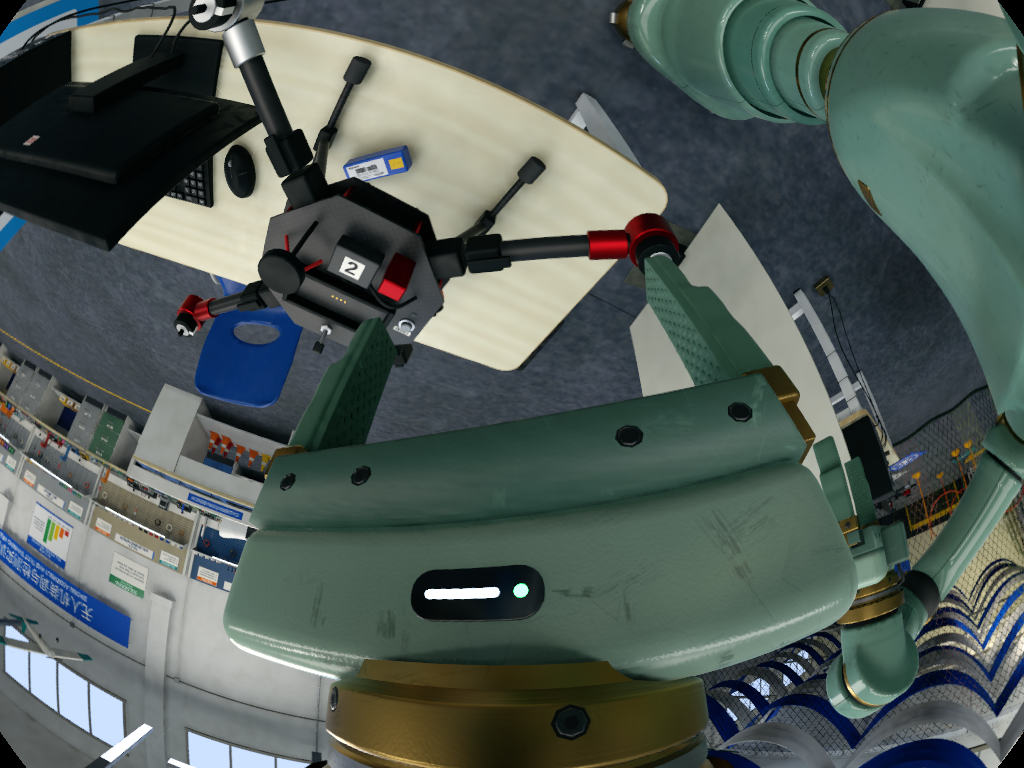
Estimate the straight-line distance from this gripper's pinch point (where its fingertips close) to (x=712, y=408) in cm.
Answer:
10.4

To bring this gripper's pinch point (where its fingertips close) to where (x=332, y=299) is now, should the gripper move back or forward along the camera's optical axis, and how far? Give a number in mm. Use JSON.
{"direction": "forward", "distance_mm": 209}

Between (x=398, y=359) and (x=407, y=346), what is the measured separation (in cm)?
2.1

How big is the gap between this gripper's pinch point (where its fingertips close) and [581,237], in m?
0.199

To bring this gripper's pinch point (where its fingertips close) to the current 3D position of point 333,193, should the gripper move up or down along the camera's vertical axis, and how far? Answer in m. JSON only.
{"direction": "up", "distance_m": 0.145}

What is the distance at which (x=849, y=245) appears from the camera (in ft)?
3.881

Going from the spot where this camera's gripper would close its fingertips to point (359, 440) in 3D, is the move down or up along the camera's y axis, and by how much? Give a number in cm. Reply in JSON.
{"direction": "down", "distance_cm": 5.1}

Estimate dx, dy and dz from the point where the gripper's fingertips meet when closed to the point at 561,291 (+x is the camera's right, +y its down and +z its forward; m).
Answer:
(0.094, -0.143, 0.539)

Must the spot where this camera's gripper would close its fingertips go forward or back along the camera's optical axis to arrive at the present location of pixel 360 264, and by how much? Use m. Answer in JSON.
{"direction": "forward", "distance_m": 0.149}

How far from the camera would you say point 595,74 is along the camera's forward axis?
0.858 m

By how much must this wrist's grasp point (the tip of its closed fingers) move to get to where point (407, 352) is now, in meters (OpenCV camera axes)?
(-0.134, -0.008, 0.317)

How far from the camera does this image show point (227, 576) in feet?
12.403

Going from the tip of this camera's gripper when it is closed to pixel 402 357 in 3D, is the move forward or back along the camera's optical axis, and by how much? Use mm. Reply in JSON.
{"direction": "forward", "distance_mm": 308}

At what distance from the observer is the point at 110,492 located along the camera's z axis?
3.170m

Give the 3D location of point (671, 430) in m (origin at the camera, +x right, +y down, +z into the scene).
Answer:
(0.027, 0.008, 0.058)

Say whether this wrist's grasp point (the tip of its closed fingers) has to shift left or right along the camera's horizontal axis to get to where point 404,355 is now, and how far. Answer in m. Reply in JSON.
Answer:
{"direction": "left", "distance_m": 0.136}

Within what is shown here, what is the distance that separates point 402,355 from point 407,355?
11mm

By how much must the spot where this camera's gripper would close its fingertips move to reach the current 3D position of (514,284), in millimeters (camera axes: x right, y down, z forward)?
(5, -153, 530)

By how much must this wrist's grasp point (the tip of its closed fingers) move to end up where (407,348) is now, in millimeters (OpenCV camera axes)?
(-134, -13, 317)
